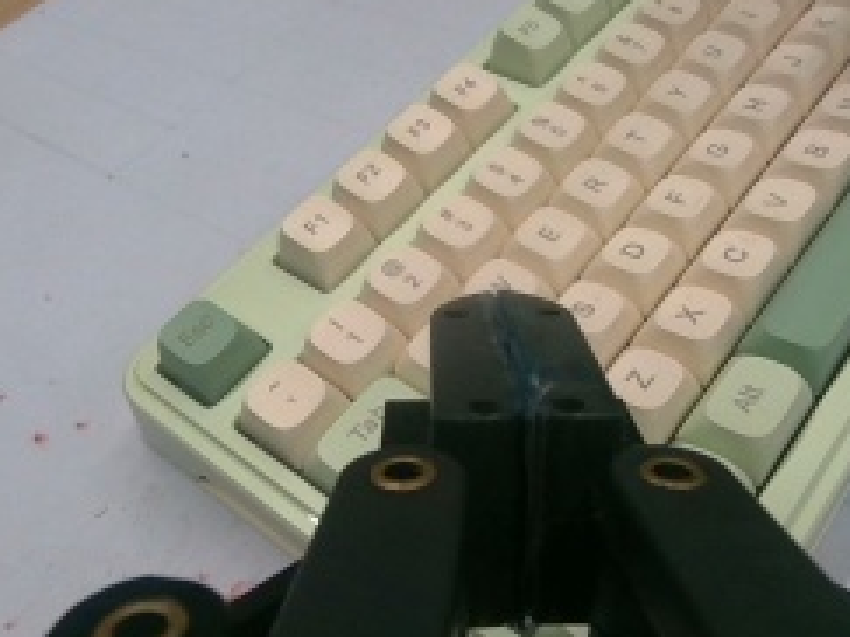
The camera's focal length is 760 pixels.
Question: To carry the Ctrl key at (211, 348) over to the green spacebar, should the arm head toward the right side of the frame?
Answer: Yes

Question: In the camera image, the Ctrl key at (211, 348) is present on which side of the green spacebar: right or left?
Answer: Left

Question: If a marble started at the keyboard at (718, 166) and rolled straight toward the right edge of the photo, would it cross the photo's centre line?
Answer: No

